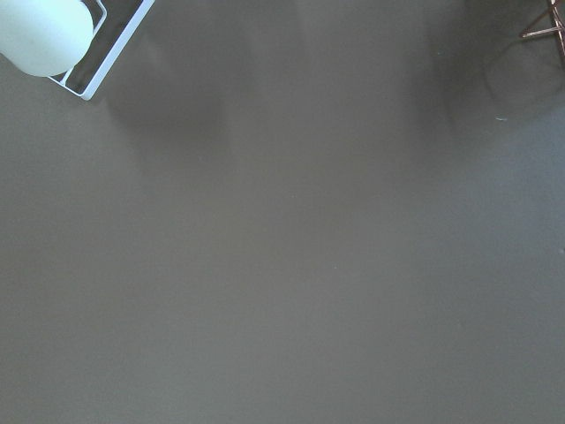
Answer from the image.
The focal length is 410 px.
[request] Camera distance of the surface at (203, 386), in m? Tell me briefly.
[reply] 0.396 m, roughly.
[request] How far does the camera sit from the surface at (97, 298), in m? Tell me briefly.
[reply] Depth: 0.399 m.
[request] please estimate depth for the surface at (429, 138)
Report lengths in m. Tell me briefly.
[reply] 0.403 m from the camera.
